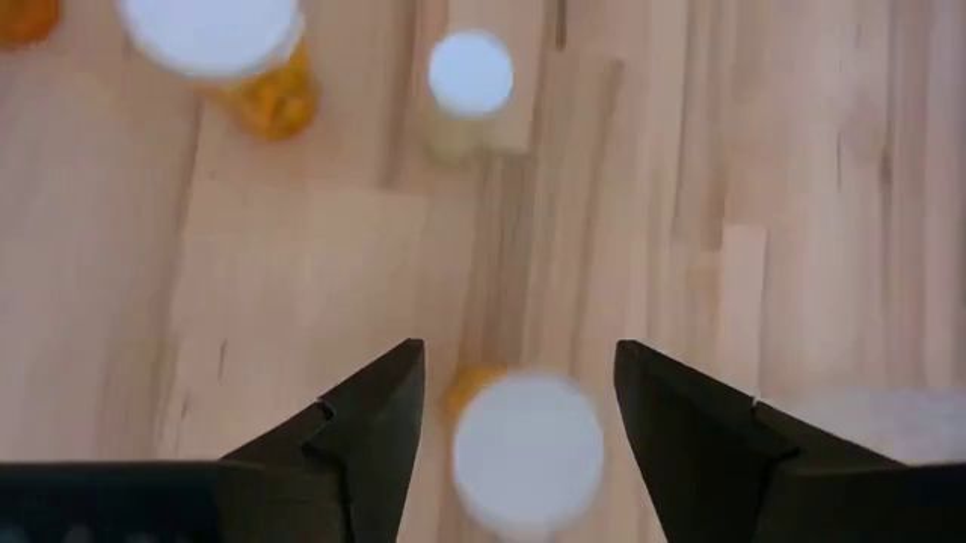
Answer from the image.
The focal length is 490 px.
1. How far forward, along the gripper's axis, is the white-capped bottle @ (527, 454) from the tips of the jaws?
I'd say 1.8 cm.
2. Teleop question: on the wrist feed, do I drive up or down to aim at the white-capped bottle @ (527, 454)?
Direction: down.
